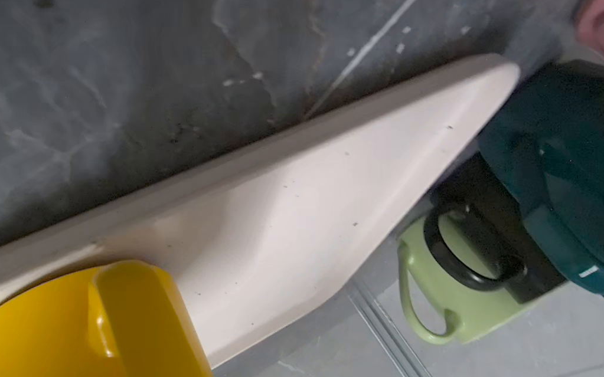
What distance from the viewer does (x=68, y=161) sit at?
0.285 ft

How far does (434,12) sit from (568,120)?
0.455ft

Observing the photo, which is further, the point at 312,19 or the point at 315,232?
the point at 315,232

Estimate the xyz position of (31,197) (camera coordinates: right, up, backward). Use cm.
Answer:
(-6.7, -0.2, -8.6)

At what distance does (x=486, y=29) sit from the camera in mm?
181

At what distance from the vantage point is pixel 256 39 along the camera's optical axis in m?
0.101

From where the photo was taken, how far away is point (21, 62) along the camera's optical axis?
0.064 meters

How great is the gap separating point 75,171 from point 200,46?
0.139 ft

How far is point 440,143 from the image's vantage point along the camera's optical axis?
23.8 centimetres

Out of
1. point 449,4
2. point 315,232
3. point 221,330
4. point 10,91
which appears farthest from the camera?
point 221,330

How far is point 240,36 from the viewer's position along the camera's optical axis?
0.096 m

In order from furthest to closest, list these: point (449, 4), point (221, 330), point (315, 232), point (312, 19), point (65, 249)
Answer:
point (221, 330) > point (315, 232) > point (449, 4) > point (312, 19) > point (65, 249)

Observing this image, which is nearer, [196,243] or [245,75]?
[245,75]

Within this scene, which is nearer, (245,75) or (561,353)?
(245,75)

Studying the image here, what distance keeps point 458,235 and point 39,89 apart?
0.317m

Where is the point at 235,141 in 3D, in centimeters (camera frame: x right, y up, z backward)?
(-2.2, 1.4, -12.6)

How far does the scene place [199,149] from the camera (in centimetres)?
11.8

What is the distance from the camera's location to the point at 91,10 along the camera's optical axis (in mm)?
67

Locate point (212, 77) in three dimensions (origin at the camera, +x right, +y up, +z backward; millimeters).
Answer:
(-23, 26, -100)

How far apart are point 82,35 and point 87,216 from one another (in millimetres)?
46

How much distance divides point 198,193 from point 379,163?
12.9 cm

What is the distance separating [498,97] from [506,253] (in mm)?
150

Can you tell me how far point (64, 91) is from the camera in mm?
74
